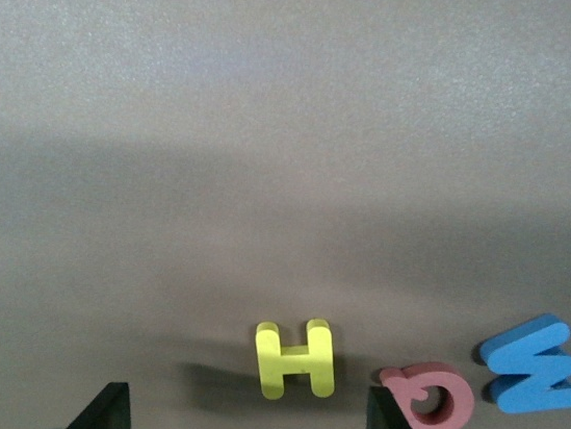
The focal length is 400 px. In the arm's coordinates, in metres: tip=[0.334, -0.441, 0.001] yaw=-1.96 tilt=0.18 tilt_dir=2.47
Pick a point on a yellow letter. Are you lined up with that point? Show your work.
Yellow letter: pixel (311, 358)
Spot straight below the gripper: (251, 392)
Gap right in the picture ≈ 0.026 m
Gap up in the picture ≈ 0.021 m
Picture right, in the arm's axes = (cos(yaw), sin(yaw)) = (cos(-1.96), sin(-1.96)) = (-0.379, -0.925)
Picture up, in the arm's axes = (-sin(yaw), cos(yaw)) = (0.925, -0.379)
Move = gap right * picture right + gap up * picture up = 0.026 * (-0.379, -0.925) + 0.021 * (0.925, -0.379) = (0.010, -0.032) m
Target = tip + move = (0.334, -0.441) + (0.010, -0.032) = (0.344, -0.473) m
Distance to move = sqrt(0.010^2 + (-0.032)^2) = 0.034 m
Lined up (within 0.02 m)? 0.034 >= 0.02, so no
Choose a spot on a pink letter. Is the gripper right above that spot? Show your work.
Pink letter: pixel (407, 383)
Spot straight below the gripper: (251, 392)
Gap right in the picture ≈ 0.064 m
Gap up in the picture ≈ 0.009 m
Picture right, in the arm's axes = (cos(yaw), sin(yaw)) = (cos(-1.96), sin(-1.96)) = (-0.379, -0.925)
Picture up, in the arm's axes = (-sin(yaw), cos(yaw)) = (0.925, -0.379)
Move = gap right * picture right + gap up * picture up = 0.064 * (-0.379, -0.925) + 0.009 * (0.925, -0.379) = (-0.016, -0.063) m
Target = tip + move = (0.334, -0.441) + (-0.016, -0.063) = (0.318, -0.504) m
Distance to move = sqrt((-0.016)^2 + (-0.063)^2) = 0.065 m
Lined up (within 0.02 m)? 0.065 >= 0.02, so no
